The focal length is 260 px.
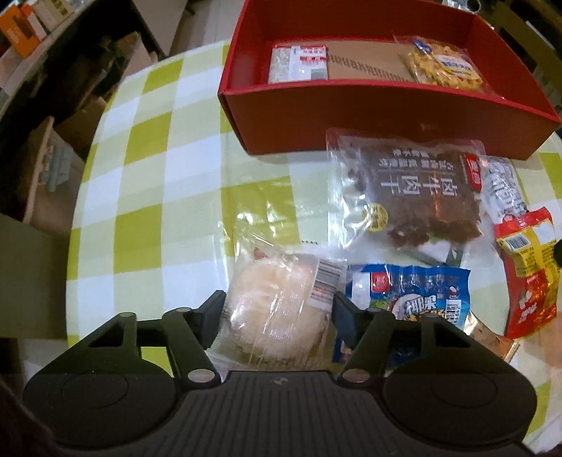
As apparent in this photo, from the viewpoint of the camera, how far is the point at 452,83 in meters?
0.174

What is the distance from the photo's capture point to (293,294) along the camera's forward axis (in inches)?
5.07

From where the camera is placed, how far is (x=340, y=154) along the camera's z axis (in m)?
0.175

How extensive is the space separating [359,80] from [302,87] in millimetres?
35

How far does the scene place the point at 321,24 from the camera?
23.0cm

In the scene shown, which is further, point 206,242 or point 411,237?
point 206,242

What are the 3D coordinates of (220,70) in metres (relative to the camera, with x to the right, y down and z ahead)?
(-0.068, -0.192, 0.253)

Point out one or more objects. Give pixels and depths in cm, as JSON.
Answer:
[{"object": "blue packet", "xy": [415, 292], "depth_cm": 14.8}, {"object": "green-and-white checked tablecloth", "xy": [148, 169], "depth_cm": 22.5}, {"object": "wrapped bun", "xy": [278, 309], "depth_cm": 12.7}, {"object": "dark beef jerky bag", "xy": [411, 190], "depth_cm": 15.4}]

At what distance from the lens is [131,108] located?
26.1 centimetres

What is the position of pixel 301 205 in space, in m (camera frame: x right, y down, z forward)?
(0.016, -0.024, 0.192)

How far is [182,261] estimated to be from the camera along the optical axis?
0.193m

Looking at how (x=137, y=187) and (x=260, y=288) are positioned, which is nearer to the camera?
(x=260, y=288)

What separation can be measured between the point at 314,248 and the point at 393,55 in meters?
0.243

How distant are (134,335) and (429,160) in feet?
0.627

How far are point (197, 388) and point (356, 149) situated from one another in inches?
6.66

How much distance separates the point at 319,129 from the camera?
0.176 metres

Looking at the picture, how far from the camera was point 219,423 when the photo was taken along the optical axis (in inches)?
1.72

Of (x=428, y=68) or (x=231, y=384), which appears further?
(x=428, y=68)
